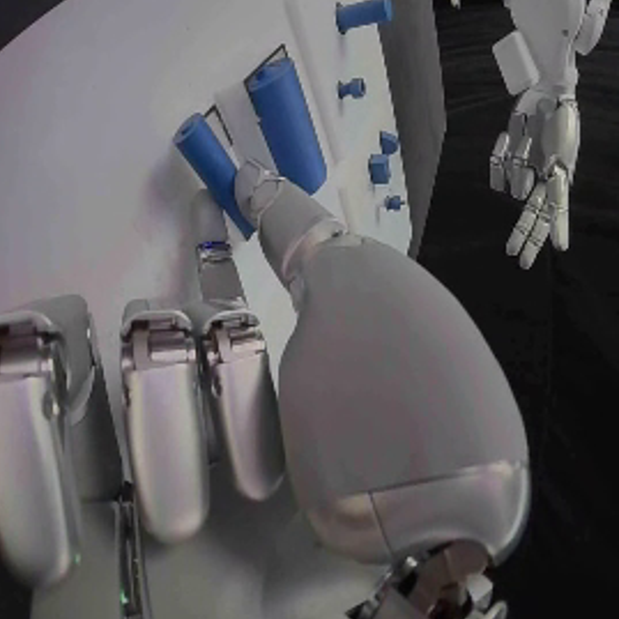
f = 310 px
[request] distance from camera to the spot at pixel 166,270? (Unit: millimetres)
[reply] 132
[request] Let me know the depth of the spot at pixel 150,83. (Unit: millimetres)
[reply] 106
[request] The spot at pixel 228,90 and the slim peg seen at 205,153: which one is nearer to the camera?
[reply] slim peg seen at 205,153
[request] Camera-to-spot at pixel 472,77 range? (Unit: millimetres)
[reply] 1312
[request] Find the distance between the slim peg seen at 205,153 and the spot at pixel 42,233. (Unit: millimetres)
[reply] 67
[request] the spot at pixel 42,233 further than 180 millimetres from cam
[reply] No.
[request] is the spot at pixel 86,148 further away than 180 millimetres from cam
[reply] No.
